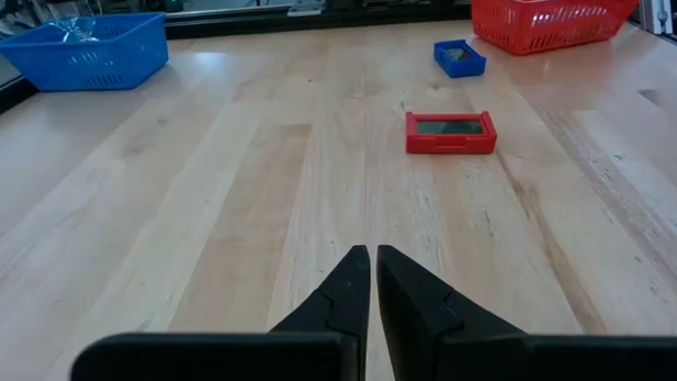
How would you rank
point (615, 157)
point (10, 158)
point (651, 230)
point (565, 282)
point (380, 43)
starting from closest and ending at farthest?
1. point (565, 282)
2. point (651, 230)
3. point (615, 157)
4. point (10, 158)
5. point (380, 43)

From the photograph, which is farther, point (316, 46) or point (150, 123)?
point (316, 46)

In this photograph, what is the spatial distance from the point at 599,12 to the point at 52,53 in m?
0.579

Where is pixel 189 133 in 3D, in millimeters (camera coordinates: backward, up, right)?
(-314, 51, -132)

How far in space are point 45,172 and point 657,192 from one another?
1.421 ft

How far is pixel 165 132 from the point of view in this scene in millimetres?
319

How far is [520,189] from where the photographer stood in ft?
0.730

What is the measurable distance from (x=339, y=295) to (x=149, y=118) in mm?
342

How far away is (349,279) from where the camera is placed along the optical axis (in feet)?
0.260

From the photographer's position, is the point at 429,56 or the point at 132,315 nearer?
the point at 132,315

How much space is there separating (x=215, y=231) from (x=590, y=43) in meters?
0.445

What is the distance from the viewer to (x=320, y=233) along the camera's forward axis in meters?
0.208

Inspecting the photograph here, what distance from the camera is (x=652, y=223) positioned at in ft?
0.632

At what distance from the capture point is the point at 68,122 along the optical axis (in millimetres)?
352

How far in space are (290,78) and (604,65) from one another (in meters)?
0.318

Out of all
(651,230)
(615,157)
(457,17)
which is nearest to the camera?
(651,230)

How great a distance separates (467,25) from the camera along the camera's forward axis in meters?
0.480

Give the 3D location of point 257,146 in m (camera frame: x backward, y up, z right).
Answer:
(-0.287, 0.035, -0.066)

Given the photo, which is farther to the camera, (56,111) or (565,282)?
(56,111)

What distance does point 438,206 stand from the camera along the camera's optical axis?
0.216m

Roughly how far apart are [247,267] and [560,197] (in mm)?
189

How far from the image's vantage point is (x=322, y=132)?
29.7 cm

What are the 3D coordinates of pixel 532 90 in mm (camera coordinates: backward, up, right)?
(-323, 91, 176)
